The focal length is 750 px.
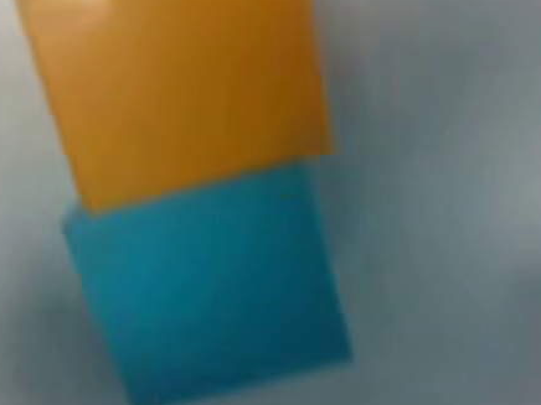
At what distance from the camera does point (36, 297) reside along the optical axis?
155mm

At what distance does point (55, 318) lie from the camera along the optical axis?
15.7cm

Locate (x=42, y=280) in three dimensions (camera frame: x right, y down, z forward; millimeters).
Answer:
(-47, 16, 154)

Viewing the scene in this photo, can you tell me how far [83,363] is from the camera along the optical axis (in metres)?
0.161

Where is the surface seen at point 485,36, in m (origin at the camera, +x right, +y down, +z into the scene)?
(0.042, -0.032, 0.151)

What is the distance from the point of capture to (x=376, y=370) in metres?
0.171

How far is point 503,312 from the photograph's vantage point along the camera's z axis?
171mm

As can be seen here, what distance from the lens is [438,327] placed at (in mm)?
170

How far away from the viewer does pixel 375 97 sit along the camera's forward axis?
151mm

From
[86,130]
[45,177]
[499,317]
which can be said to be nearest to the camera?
[86,130]

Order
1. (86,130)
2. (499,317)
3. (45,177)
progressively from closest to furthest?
1. (86,130)
2. (45,177)
3. (499,317)

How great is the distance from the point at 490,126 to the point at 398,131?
19 millimetres

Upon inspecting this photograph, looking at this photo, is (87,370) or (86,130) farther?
(87,370)

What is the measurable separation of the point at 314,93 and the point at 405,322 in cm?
7.3

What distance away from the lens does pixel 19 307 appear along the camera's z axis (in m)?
0.155

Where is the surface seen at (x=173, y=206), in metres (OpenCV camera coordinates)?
(-0.015, 0.001, 0.115)

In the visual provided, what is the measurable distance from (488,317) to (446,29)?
6.5 cm

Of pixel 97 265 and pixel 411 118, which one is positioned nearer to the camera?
pixel 97 265

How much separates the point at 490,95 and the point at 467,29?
1.5 centimetres

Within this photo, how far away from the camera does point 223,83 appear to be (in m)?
0.112

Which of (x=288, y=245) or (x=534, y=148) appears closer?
(x=288, y=245)

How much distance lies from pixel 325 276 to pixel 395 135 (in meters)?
0.045

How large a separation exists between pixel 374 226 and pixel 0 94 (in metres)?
0.079
